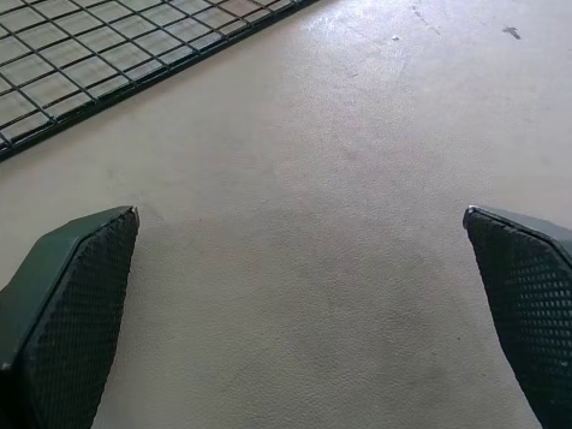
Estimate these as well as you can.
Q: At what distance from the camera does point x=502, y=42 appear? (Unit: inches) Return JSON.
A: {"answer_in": 7.5}
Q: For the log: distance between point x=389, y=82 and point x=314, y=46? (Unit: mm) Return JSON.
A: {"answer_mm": 29}
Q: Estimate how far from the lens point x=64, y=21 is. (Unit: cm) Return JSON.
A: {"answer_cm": 14.1}
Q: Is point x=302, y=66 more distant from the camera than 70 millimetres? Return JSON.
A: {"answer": true}
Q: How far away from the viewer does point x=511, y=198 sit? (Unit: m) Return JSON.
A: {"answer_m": 0.136}
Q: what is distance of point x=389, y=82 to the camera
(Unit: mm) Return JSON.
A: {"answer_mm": 160}
